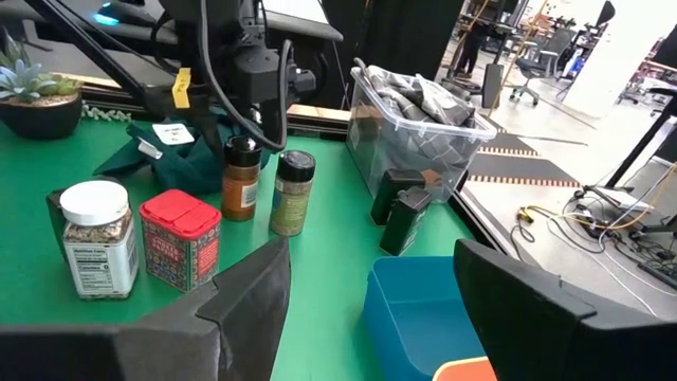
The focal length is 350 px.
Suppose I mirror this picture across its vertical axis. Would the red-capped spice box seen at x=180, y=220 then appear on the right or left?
right

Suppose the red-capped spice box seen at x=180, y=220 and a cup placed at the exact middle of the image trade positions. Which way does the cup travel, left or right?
left

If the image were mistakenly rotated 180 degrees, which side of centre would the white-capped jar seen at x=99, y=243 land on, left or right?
right

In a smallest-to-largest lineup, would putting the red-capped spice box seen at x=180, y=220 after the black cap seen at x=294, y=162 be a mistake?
no

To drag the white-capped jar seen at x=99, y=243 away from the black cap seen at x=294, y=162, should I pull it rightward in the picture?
no

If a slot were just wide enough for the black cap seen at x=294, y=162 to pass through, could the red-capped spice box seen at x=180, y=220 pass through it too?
no

